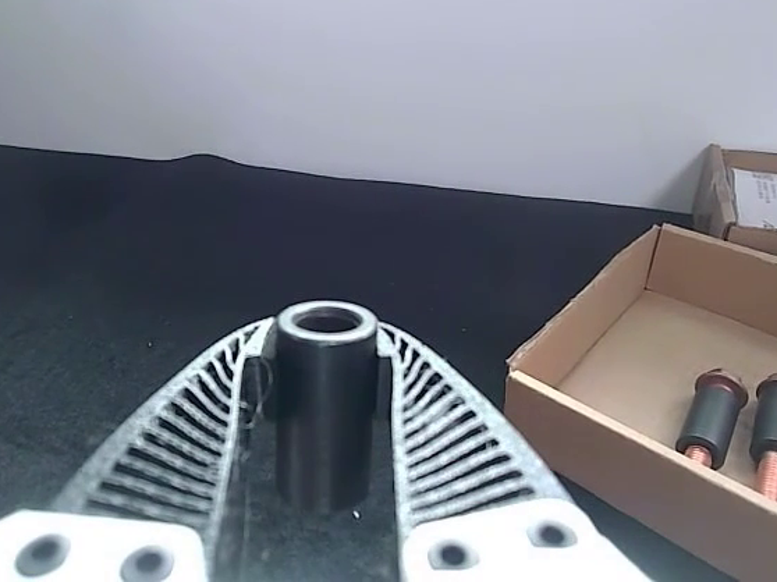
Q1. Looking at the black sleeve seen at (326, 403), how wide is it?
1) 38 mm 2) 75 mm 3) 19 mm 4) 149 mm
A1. 3) 19 mm

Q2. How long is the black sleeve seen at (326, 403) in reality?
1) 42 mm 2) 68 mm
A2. 1) 42 mm

